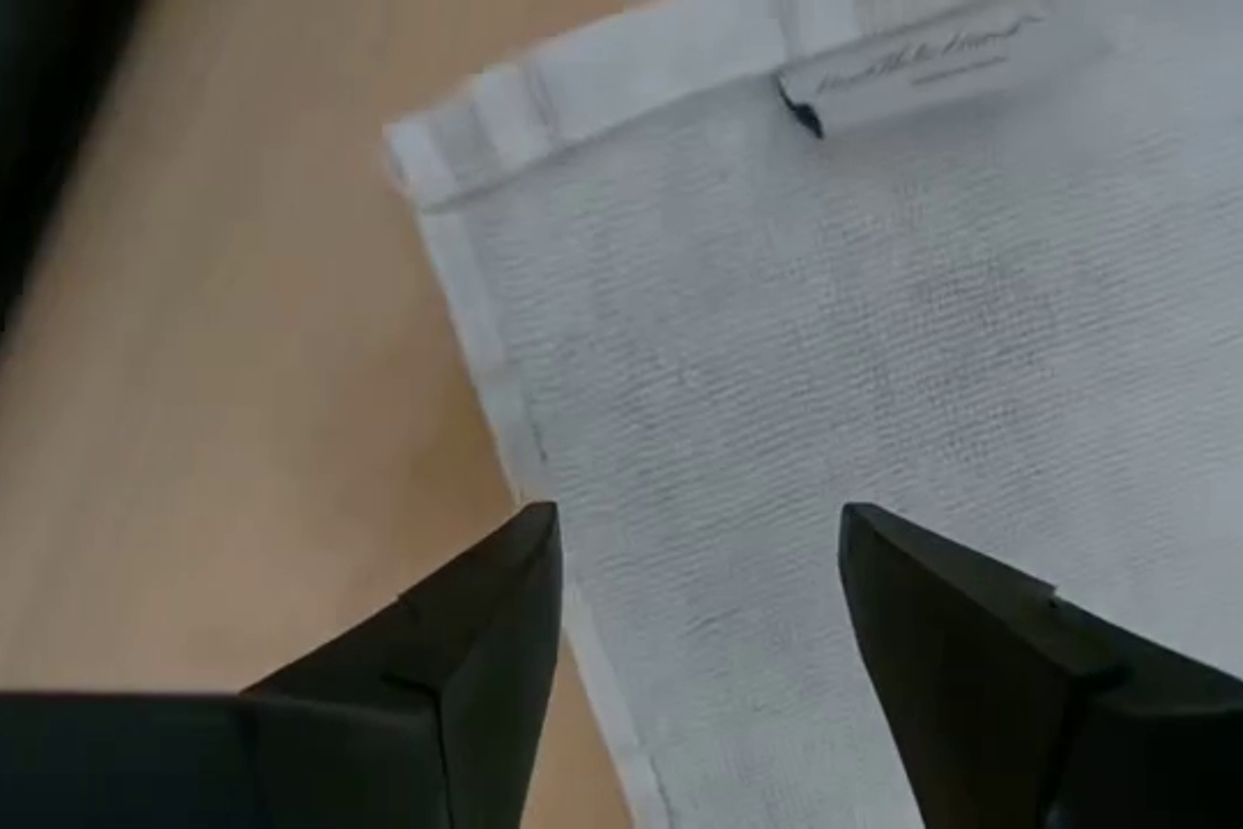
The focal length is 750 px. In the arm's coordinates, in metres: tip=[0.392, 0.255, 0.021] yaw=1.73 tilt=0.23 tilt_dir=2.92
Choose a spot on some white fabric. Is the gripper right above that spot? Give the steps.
White fabric: at (986, 314)
Where the gripper would land: (689, 523)
Offset right in the picture ≈ 0.048 m
Offset up in the picture ≈ 0.034 m
Picture right, in the arm's axes = (cos(yaw), sin(yaw)) = (cos(1.73), sin(1.73)) = (-0.159, 0.987)
Picture up, in the arm's axes = (-sin(yaw), cos(yaw)) = (-0.987, -0.159)
Move = offset right * picture right + offset up * picture up = 0.048 * (-0.159, 0.987) + 0.034 * (-0.987, -0.159) = (-0.041, 0.042) m
Goal = tip + move = (0.392, 0.255) + (-0.041, 0.042) = (0.351, 0.297) m
Length of the move = sqrt((-0.041)^2 + 0.042^2) = 0.059 m
Lined up (within 0.02 m)? 0.059 >= 0.02, so no
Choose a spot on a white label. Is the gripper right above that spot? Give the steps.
White label: at (995, 44)
Where the gripper would land: (689, 523)
Offset right in the picture ≈ 0.045 m
Offset up in the picture ≈ 0.075 m
Picture right, in the arm's axes = (cos(yaw), sin(yaw)) = (cos(1.73), sin(1.73)) = (-0.159, 0.987)
Picture up, in the arm's axes = (-sin(yaw), cos(yaw)) = (-0.987, -0.159)
Move = offset right * picture right + offset up * picture up = 0.045 * (-0.159, 0.987) + 0.075 * (-0.987, -0.159) = (-0.081, 0.032) m
Goal = tip + move = (0.392, 0.255) + (-0.081, 0.032) = (0.311, 0.287) m
Length of the move = sqrt((-0.081)^2 + 0.032^2) = 0.087 m
Lined up (within 0.02 m)? 0.087 >= 0.02, so no
